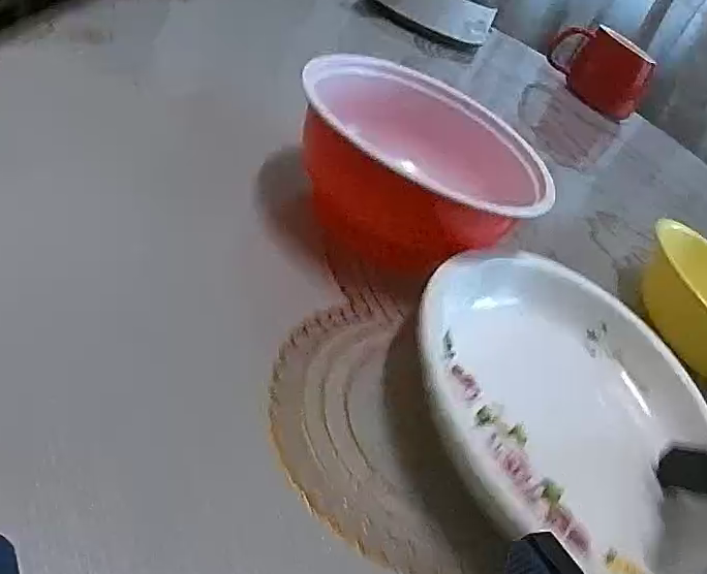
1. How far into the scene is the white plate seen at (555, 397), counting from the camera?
Looks like 9.7 inches.
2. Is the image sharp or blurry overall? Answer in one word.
Blurry
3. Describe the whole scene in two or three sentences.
A pale tabletop, seen at a tilt, holds a red bowl with a whitish-pink inside, a white dish with a printed decoration, and part of a yellow bowl at the right edge. A red mug stands near the far edge of the table, with curtain-like fabric behind it. Dark gripper parts show near the bottom and right edges, close to the white dish.
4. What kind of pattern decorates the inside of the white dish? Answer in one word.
Floral
